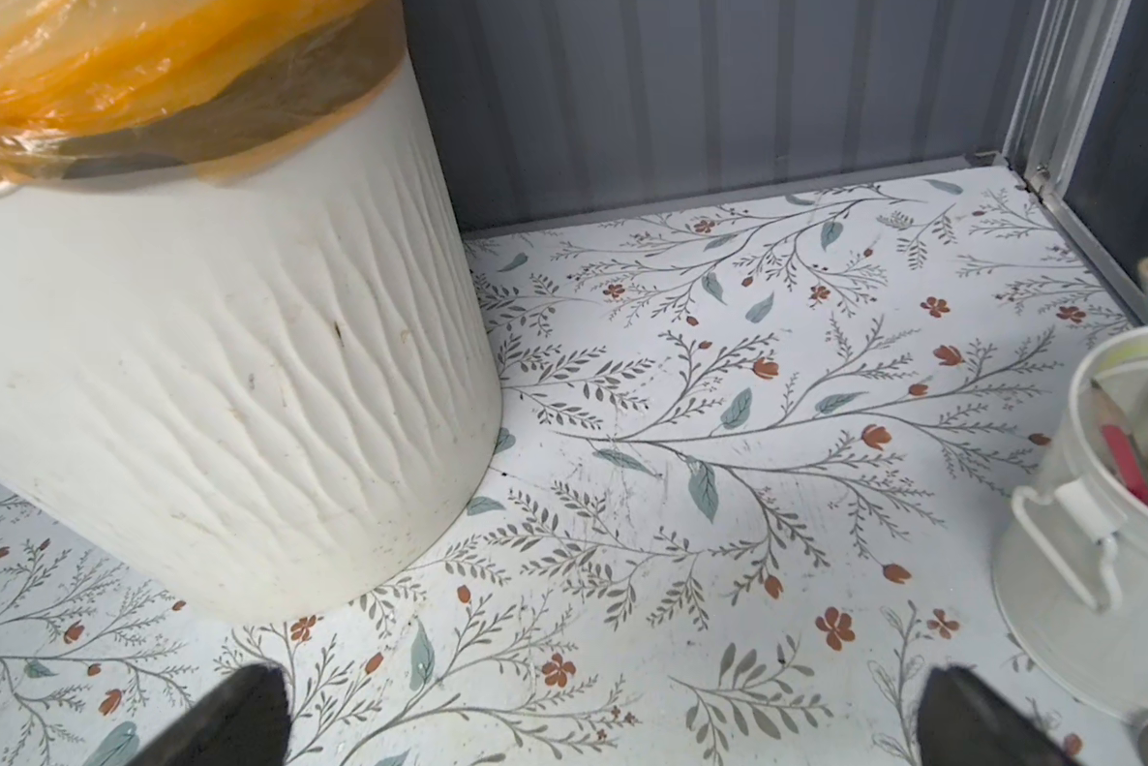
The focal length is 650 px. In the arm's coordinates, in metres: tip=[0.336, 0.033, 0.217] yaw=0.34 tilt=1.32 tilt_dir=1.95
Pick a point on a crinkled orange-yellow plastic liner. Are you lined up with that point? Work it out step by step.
Crinkled orange-yellow plastic liner: pixel (9, 15)
Spot straight below the gripper: below the picture
Offset right in the picture ≈ -0.123 m
Offset up in the picture ≈ 0.118 m
Picture right, in the arm's axes = (cos(yaw), sin(yaw)) = (cos(0.34), sin(0.34)) = (0.943, 0.333)
Picture up, in the arm's axes = (-sin(yaw), cos(yaw)) = (-0.333, 0.943)
Move = offset right * picture right + offset up * picture up = -0.123 * (0.943, 0.333) + 0.118 * (-0.333, 0.943) = (-0.155, 0.070) m
Target = tip + move = (0.336, 0.033) + (-0.155, 0.070) = (0.181, 0.103) m
Length of the move = sqrt((-0.155)^2 + 0.070^2) = 0.170 m
Lined up (within 0.02 m)? 0.170 >= 0.02, so no
